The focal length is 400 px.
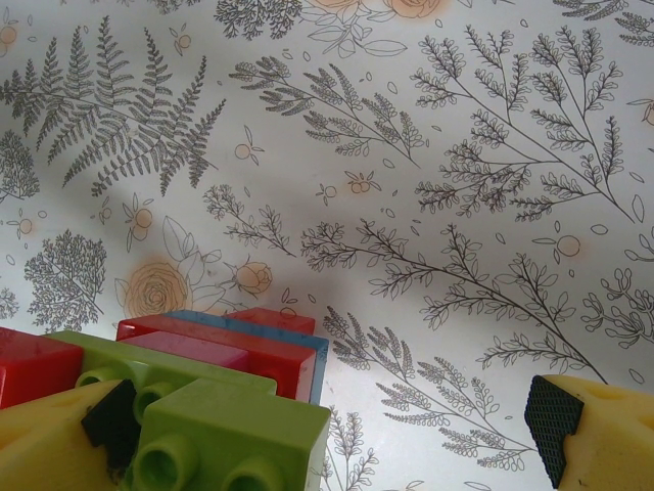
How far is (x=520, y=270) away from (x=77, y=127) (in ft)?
0.828

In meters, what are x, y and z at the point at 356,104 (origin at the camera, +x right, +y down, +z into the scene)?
(0.013, -0.069, 0.195)

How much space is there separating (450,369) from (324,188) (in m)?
0.103

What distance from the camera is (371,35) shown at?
195 millimetres

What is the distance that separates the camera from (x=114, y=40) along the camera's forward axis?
0.752 feet

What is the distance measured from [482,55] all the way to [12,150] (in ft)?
0.896

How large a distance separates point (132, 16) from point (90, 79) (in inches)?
1.72

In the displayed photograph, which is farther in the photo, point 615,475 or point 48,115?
point 48,115

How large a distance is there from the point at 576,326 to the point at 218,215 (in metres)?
0.176

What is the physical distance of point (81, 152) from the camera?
0.230 meters

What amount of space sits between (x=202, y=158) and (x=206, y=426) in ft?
0.548

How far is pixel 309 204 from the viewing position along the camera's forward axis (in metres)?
0.198

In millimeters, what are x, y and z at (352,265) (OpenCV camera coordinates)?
(11, 10, 191)

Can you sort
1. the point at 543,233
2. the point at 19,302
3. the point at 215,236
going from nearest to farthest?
the point at 543,233 → the point at 215,236 → the point at 19,302

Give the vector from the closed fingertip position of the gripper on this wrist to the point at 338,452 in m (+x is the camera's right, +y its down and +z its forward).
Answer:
(0.003, 0.063, 0.095)

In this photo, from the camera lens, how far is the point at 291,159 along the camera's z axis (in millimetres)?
201

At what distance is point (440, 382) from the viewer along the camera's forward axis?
179 millimetres

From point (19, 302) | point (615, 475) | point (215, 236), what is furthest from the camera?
point (19, 302)

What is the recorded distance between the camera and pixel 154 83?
0.222 meters

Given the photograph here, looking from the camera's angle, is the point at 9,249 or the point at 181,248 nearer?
the point at 181,248

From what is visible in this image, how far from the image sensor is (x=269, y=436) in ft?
0.232

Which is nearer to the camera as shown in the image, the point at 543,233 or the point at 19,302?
the point at 543,233

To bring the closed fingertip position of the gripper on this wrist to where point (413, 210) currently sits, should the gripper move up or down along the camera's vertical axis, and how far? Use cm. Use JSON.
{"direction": "up", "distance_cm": 5.2}

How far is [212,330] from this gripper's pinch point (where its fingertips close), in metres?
0.069

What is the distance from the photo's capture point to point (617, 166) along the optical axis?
0.168 metres

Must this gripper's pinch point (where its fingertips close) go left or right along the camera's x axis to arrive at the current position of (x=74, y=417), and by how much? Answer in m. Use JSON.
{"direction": "left", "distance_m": 0.048}

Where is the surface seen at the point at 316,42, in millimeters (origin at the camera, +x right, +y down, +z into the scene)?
(-7, -103, 202)
